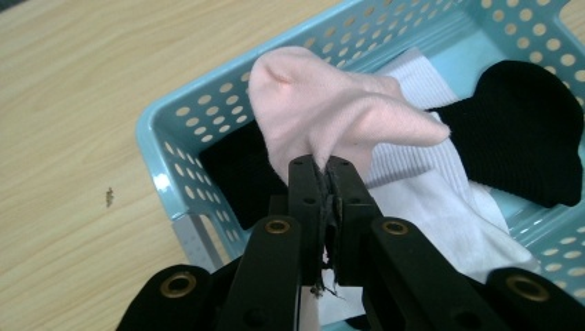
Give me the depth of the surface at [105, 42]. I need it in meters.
0.275 meters
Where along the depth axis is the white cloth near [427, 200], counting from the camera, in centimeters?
20.1 centimeters
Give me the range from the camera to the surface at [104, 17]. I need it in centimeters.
28.1 centimeters
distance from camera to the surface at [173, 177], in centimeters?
16.0 centimeters
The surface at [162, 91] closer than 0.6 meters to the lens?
yes
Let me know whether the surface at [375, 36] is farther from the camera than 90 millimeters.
yes
